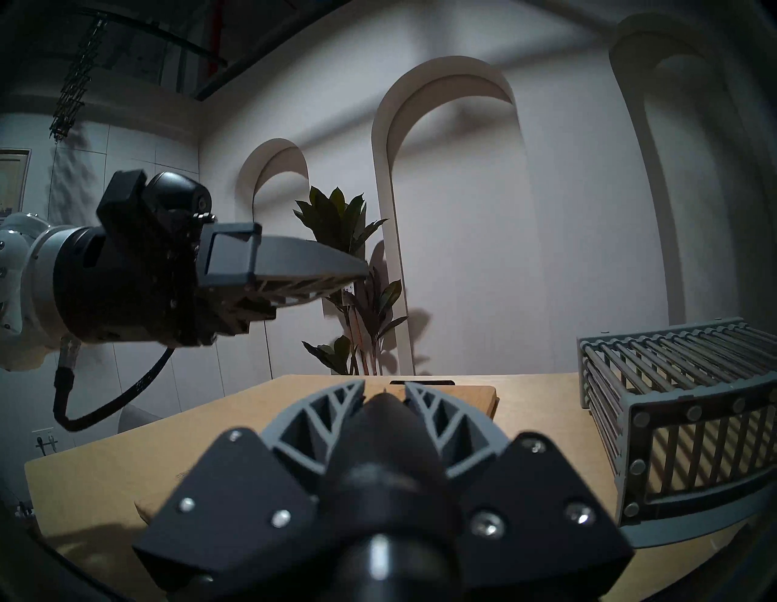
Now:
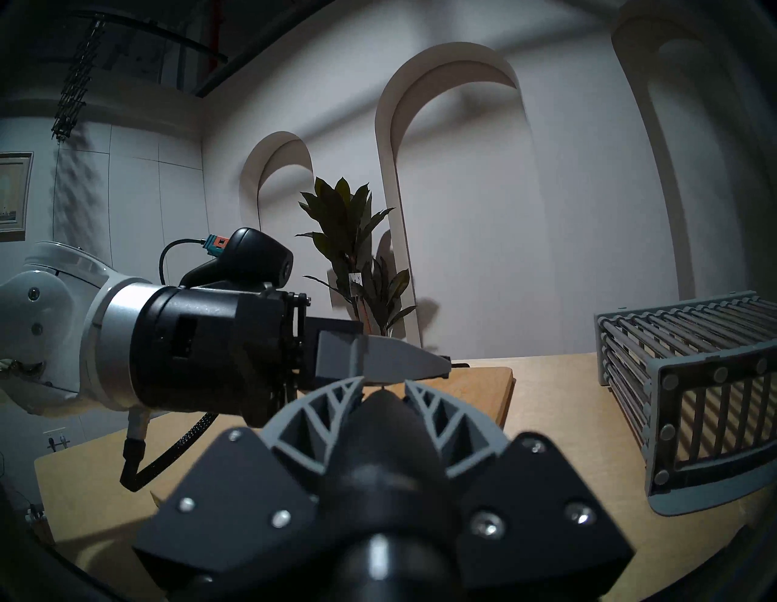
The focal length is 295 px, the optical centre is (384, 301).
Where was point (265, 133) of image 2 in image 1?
[262, 140]
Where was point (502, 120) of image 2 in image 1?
[497, 135]
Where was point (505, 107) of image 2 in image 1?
[501, 122]
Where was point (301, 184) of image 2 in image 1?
[297, 192]
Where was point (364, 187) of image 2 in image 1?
[359, 197]
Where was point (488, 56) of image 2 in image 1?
[485, 70]
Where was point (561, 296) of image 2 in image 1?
[551, 311]
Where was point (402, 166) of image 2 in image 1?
[397, 178]
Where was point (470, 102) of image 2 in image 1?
[467, 116]
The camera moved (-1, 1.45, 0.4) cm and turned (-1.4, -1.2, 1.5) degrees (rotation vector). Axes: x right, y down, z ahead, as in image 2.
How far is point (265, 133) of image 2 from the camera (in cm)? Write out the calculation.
Match in image 1: (262, 140)
Lens distortion: too large to triangulate
Depth by eye ≈ 205.0 cm
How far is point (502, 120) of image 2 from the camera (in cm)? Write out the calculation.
Match in image 1: (497, 135)
Lens distortion: too large to triangulate
Depth by eye ≈ 148.2 cm
